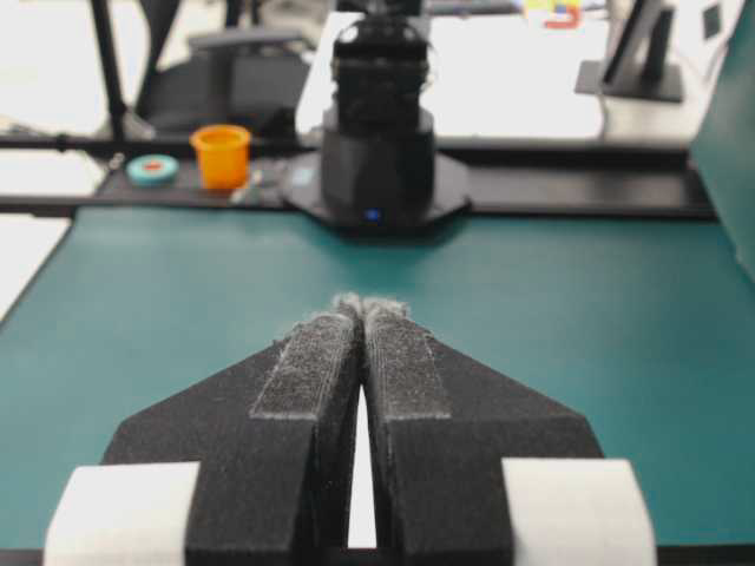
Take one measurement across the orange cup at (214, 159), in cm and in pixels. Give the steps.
Real span ≈ 5.6 cm
Endpoints: (196, 159), (249, 159)
Span in pixels = 249 - 196 = 53 px
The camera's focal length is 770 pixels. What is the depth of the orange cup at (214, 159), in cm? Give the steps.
Depth = focal length · real span / span in pixels = 770 · 5.6 / 53 = 81.4 cm
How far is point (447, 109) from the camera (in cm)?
101.2
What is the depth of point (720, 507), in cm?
48.2
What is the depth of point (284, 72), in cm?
168.1
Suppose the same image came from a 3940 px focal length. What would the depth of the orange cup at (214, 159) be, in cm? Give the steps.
Depth = focal length · real span / span in pixels = 3940 · 5.6 / 53 = 416.3 cm
